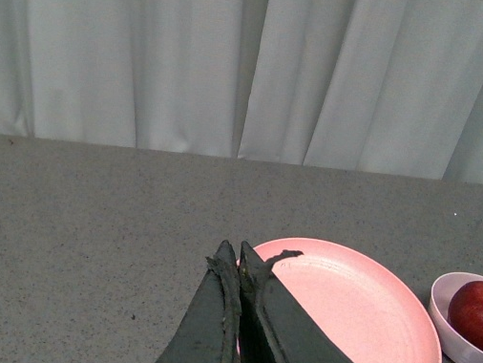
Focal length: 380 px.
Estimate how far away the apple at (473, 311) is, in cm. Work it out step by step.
Real size ≈ 6.5 cm
Endpoints: (473, 281), (473, 344)
Size in the image = 344 - 281 = 63 px
Distance = focal length * real size / size in the image = 380 * 6.5 / 63 = 39.2 cm
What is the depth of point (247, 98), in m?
0.687
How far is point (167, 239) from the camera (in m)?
0.533
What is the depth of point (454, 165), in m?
0.718
